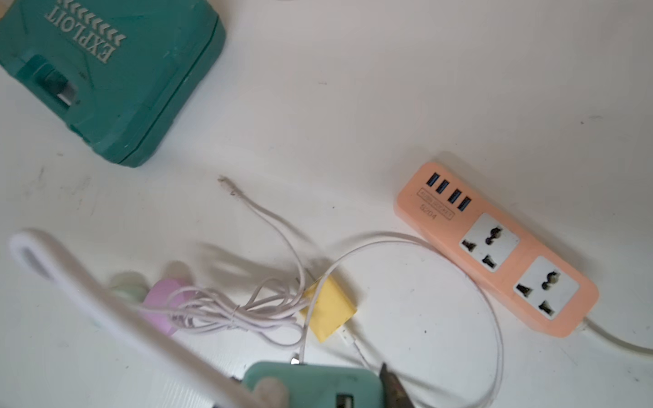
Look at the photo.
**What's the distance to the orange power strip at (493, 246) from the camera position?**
Around 255 mm

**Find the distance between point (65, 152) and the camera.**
Around 371 mm

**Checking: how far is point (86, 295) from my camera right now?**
Around 61 mm

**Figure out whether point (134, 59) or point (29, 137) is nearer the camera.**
Point (134, 59)

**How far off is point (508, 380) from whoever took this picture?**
Around 260 mm

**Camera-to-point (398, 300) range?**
Around 283 mm

